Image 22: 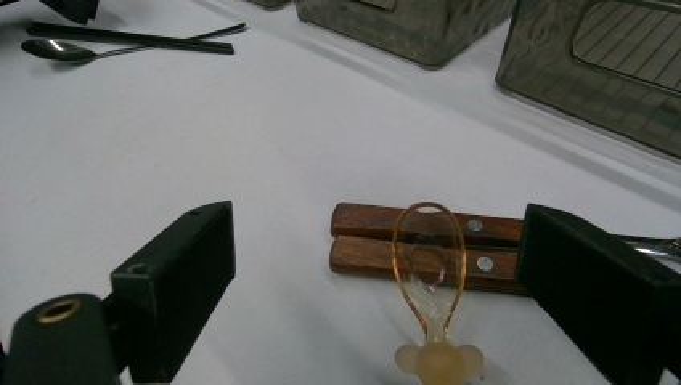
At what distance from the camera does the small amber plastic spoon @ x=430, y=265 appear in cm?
around 13.7cm

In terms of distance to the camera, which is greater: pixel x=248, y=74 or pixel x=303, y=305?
pixel x=248, y=74

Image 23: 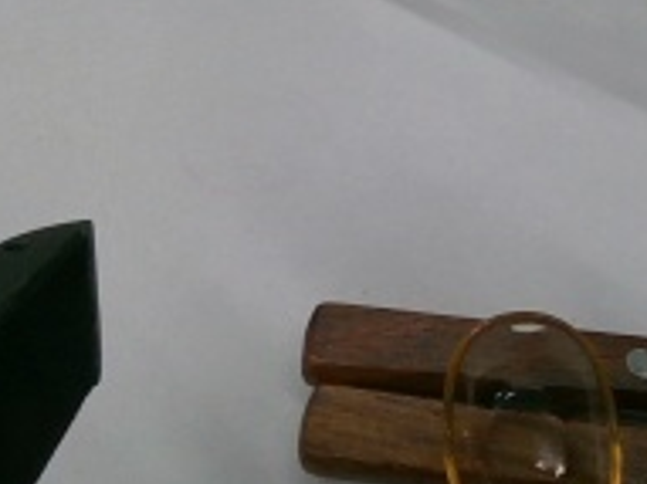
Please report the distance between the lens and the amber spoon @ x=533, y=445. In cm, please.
around 12.6cm

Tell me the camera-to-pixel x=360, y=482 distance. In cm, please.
around 13.3cm

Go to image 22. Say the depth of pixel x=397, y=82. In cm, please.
around 23.1cm

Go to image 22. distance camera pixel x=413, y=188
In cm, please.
around 17.4cm

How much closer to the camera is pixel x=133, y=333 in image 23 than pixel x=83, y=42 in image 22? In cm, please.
17.1cm

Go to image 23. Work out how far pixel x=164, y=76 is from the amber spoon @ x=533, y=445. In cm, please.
around 14.4cm

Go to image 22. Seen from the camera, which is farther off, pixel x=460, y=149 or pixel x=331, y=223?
pixel x=460, y=149

